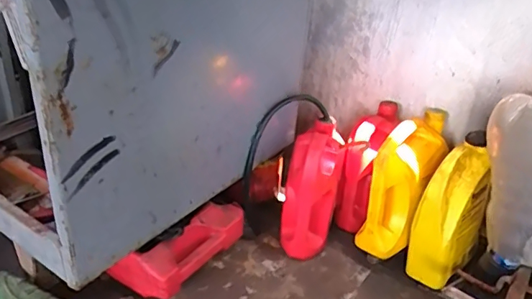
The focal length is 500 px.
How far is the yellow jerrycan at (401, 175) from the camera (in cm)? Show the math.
Edge pixels: (435, 108), (369, 256)
Real size ≈ 36.9 cm
Size in pixels = √((435 - 369)² + (256 - 108)²) = 162 px
Depth = focal length · real size / size in pixels = 500 · 36.9 / 162 = 113.9 cm
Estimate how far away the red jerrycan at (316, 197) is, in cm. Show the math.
Edge pixels: (331, 118), (303, 259)
Real size ≈ 33.6 cm
Size in pixels = √((331 - 303)² + (259 - 118)²) = 144 px
Depth = focal length · real size / size in pixels = 500 · 33.6 / 144 = 116.7 cm
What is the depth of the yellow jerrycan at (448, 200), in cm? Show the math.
Edge pixels: (477, 130), (428, 287)
Real size ≈ 36.6 cm
Size in pixels = √((477 - 428)² + (287 - 130)²) = 164 px
Depth = focal length · real size / size in pixels = 500 · 36.6 / 164 = 111.6 cm
